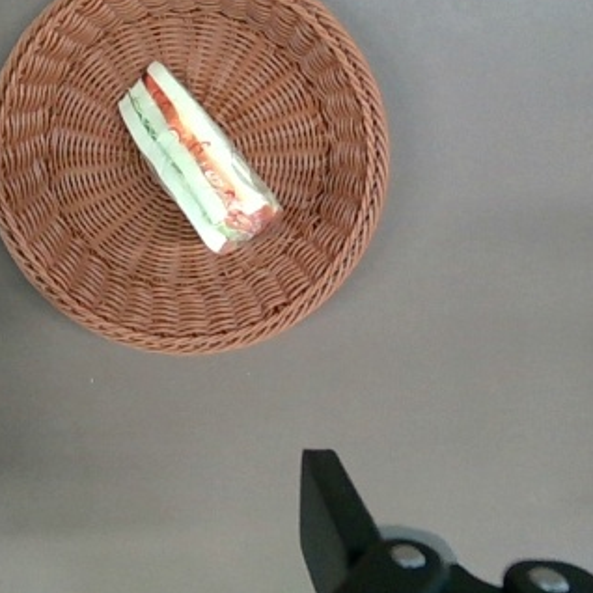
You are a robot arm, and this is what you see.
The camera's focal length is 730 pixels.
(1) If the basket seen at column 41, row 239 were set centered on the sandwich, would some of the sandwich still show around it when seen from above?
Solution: no
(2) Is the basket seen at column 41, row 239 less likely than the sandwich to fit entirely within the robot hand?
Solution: yes
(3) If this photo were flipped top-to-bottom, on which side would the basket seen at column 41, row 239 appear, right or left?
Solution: left
